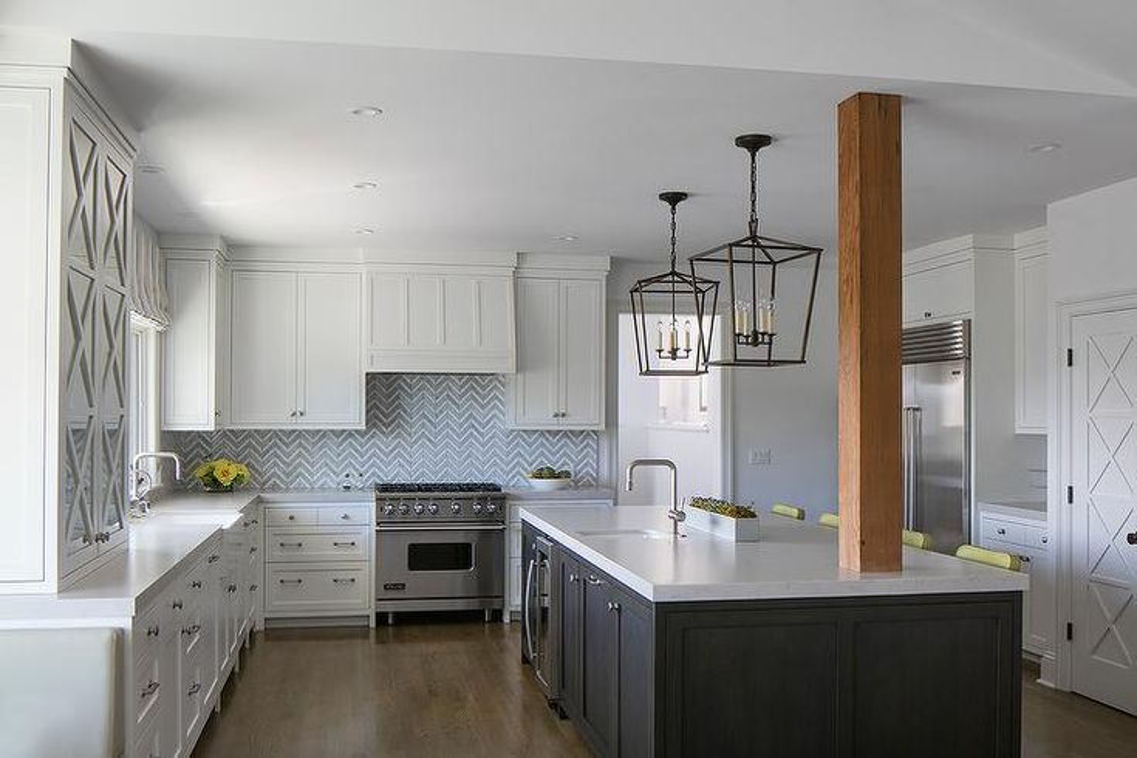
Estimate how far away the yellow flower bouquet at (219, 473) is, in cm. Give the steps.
Edge pixels: (194, 475), (251, 475)
Actual size ≈ 35.7 cm
Size in the image = 251 - 194 = 57 px
Focal length ≈ 1090 px
Depth = focal length * actual size / size in the image = 1090 * 35.7 / 57 = 682.7 cm
